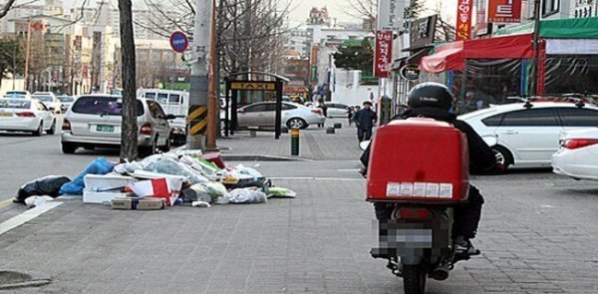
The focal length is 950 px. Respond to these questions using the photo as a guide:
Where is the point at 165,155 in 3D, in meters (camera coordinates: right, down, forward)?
(-1.87, 0.13, 13.44)

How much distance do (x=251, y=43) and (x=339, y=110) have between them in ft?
91.6

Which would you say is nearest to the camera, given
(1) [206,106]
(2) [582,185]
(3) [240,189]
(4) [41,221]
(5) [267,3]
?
(4) [41,221]

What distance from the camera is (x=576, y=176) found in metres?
14.5

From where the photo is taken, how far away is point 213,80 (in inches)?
1016

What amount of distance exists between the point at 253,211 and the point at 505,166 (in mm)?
7623

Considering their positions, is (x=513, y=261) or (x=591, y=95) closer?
(x=513, y=261)

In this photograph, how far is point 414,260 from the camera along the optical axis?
6.61 m

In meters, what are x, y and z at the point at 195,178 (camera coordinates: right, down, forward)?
(-1.45, 0.45, 13.40)

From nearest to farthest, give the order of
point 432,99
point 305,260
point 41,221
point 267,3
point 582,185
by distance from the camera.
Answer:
point 432,99, point 305,260, point 41,221, point 582,185, point 267,3

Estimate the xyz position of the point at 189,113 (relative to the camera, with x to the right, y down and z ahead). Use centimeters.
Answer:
(-247, -77, 2161)

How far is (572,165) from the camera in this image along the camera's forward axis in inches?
568

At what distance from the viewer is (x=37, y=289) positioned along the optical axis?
7.31 metres

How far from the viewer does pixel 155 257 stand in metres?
8.76

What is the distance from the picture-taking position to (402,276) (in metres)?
6.84

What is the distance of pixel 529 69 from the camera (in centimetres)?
2284

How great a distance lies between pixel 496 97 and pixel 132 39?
12.2 meters

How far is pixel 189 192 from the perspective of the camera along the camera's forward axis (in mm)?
12906

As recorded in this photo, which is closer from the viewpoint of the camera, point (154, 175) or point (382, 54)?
point (154, 175)

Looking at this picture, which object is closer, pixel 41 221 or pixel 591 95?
pixel 41 221

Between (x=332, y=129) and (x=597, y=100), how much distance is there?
2293cm

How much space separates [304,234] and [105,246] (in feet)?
7.19

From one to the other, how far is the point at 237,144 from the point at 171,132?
2.26 meters
